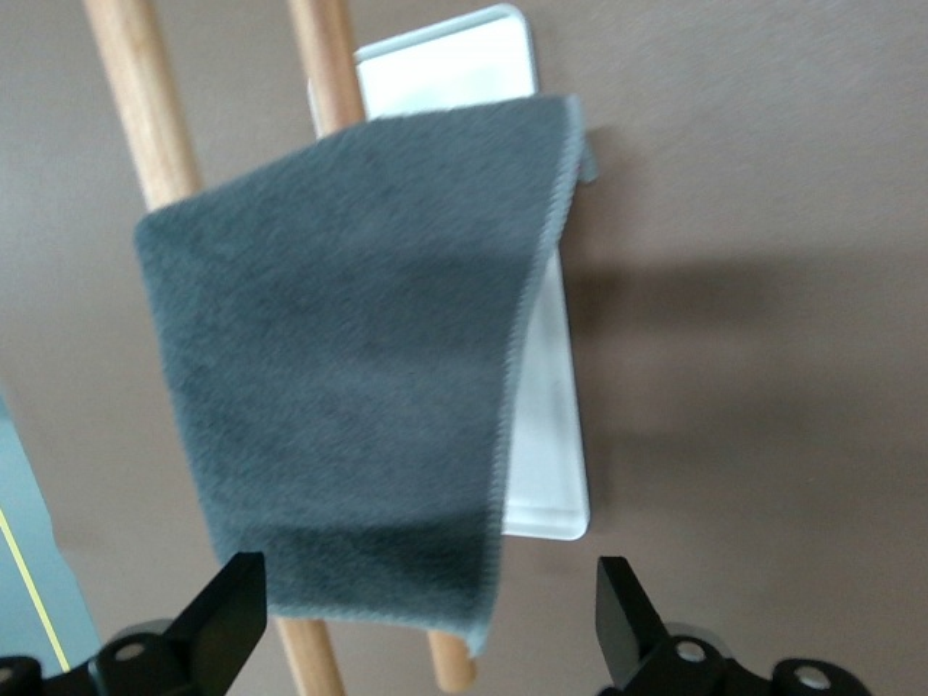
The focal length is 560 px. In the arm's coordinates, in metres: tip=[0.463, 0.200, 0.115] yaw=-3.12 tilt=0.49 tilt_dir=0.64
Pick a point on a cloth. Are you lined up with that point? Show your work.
Cloth: at (350, 350)
Where the gripper would land: (433, 566)
Error right in the picture ≈ -0.027 m
Error up in the picture ≈ 0.062 m
Picture right, in the arm's axes = (cos(yaw), sin(yaw)) = (cos(-3.12), sin(-3.12)) = (-1.000, -0.022)
Picture up, in the arm's axes = (-sin(yaw), cos(yaw)) = (0.022, -1.000)
Move = error right × picture right + error up × picture up = -0.027 × (-1.000, -0.022) + 0.062 × (0.022, -1.000) = (0.028, -0.061) m
New position = tip + move = (0.463, 0.200) + (0.028, -0.061) = (0.491, 0.139) m
Length of the move = √(0.028² + (-0.061)²) = 0.067 m
Lined up (within 0.02 m)? 0.067 ≥ 0.02, so no
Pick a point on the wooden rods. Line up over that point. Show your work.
Wooden rods: at (138, 102)
Where the gripper would land: (433, 566)
Error right in the picture ≈ -0.077 m
Error up in the picture ≈ 0.128 m
Picture right, in the arm's axes = (cos(yaw), sin(yaw)) = (cos(-3.12), sin(-3.12)) = (-1.000, -0.022)
Picture up, in the arm's axes = (-sin(yaw), cos(yaw)) = (0.022, -1.000)
Move = error right × picture right + error up × picture up = -0.077 × (-1.000, -0.022) + 0.128 × (0.022, -1.000) = (0.080, -0.126) m
New position = tip + move = (0.463, 0.200) + (0.080, -0.126) = (0.543, 0.074) m
Length of the move = √(0.080² + (-0.126)²) = 0.149 m
Lined up already (within 0.02 m)? 0.149 ≥ 0.02, so no
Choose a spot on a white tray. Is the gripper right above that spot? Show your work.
White tray: at (551, 437)
Where the gripper would land: (433, 566)
Error right in the picture ≈ 0.004 m
Error up in the picture ≈ -0.019 m (as if seen from straight overhead; perspective puts the point's pixel above the landing spot)
Picture right, in the arm's axes = (cos(yaw), sin(yaw)) = (cos(-3.12), sin(-3.12)) = (-1.000, -0.022)
Picture up, in the arm's axes = (-sin(yaw), cos(yaw)) = (0.022, -1.000)
Move = error right × picture right + error up × picture up = 0.004 × (-1.000, -0.022) + (-0.019) × (0.022, -1.000) = (-0.004, 0.019) m
New position = tip + move = (0.463, 0.200) + (-0.004, 0.019) = (0.459, 0.219) m
Length of the move = √((-0.004)² + 0.019²) = 0.019 m
Lined up (within 0.02 m)? 0.019 < 0.02, so yes
